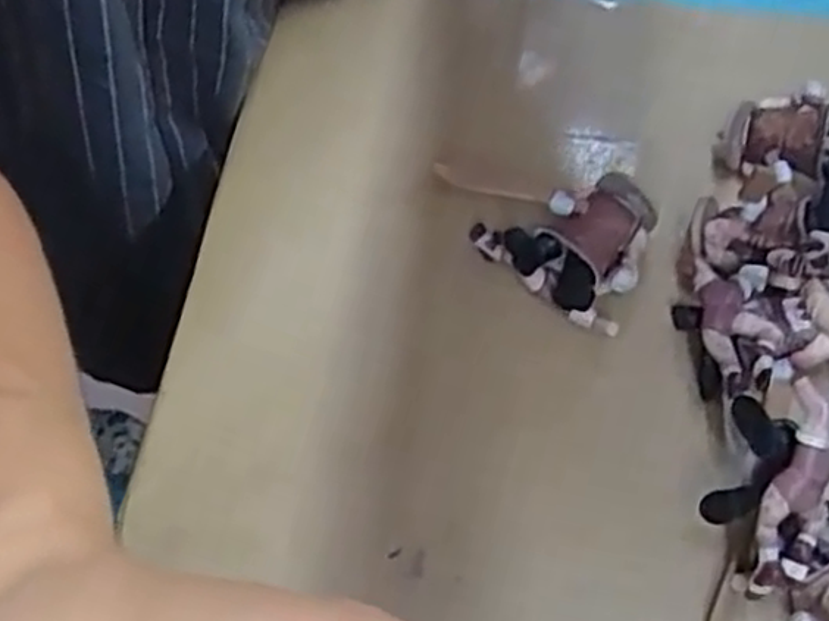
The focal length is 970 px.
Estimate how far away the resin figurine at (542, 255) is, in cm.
36.5
